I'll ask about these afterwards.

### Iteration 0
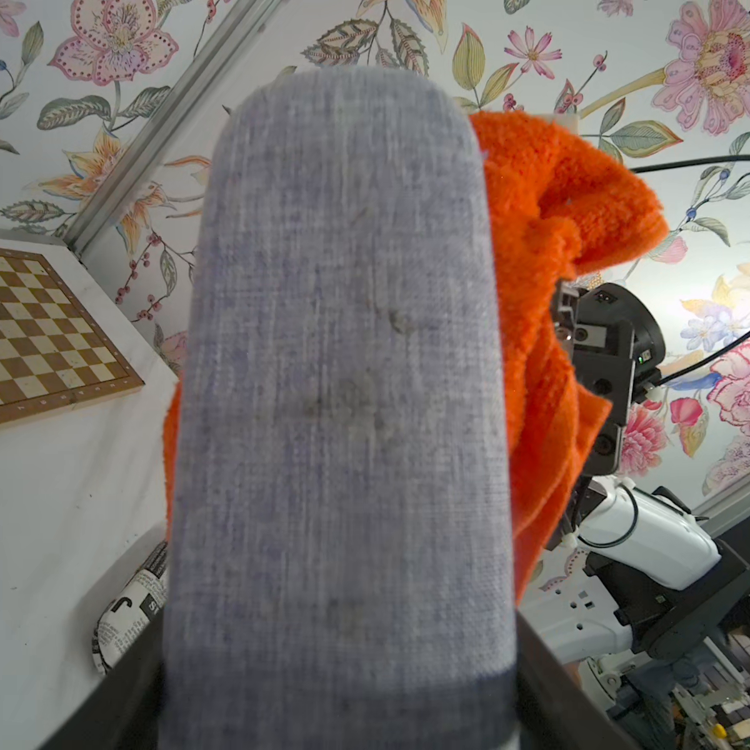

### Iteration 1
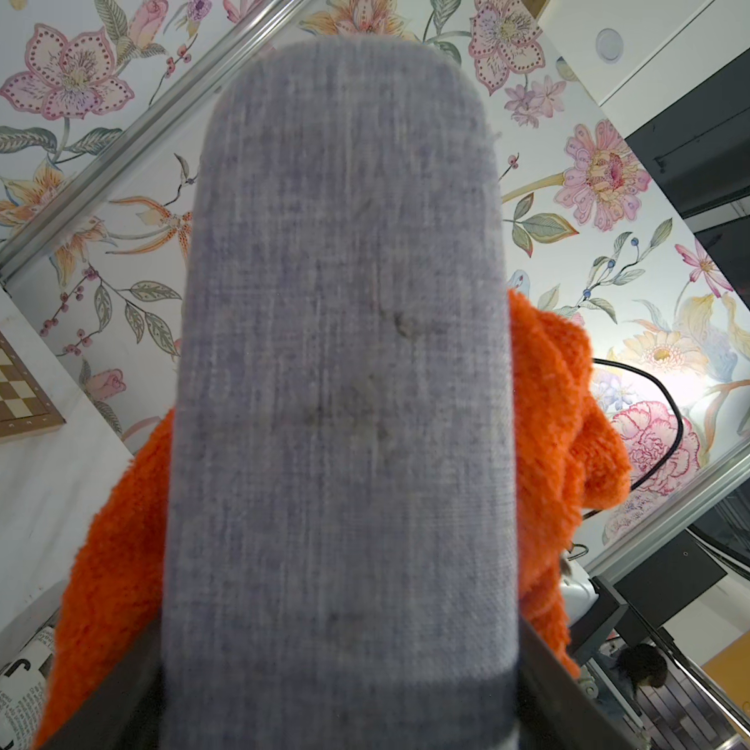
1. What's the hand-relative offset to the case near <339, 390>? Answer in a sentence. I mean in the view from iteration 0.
To touch the case near <339, 390>, the robot must shift its gripper 0.000 metres to the right, 0.053 metres up and 0.002 metres back.
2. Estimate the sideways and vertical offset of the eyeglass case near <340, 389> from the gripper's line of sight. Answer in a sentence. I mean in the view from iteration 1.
For the TCP to aim directly at the eyeglass case near <340, 389>, the required in-plane correction is 0.000 metres to the right and 0.054 metres up.
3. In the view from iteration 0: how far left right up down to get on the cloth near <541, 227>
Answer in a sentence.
In the wrist camera view, aligning the jaws with the cloth near <541, 227> takes a move of 0.047 metres to the right and 0.071 metres up.
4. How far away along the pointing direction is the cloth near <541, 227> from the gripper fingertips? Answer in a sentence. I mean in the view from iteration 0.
Depth-wise, along the approach, the cloth near <541, 227> lies in front of the fingers by 0.038 metres.
